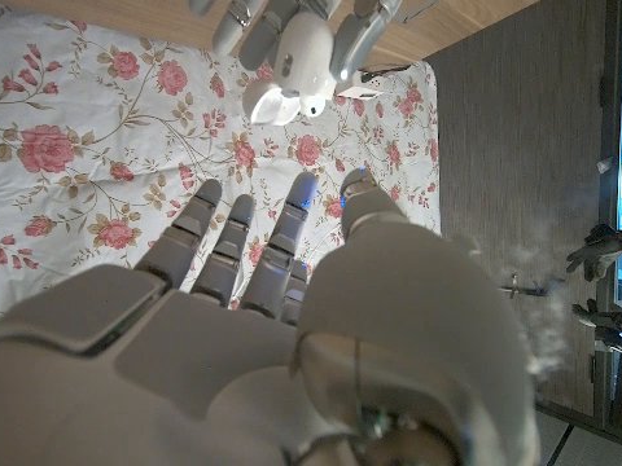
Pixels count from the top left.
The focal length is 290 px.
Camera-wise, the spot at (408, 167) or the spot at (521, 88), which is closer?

the spot at (408, 167)

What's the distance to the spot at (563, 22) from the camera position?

~1.43 metres

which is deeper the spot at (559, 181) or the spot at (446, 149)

the spot at (446, 149)

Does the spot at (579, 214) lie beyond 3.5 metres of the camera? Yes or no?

no

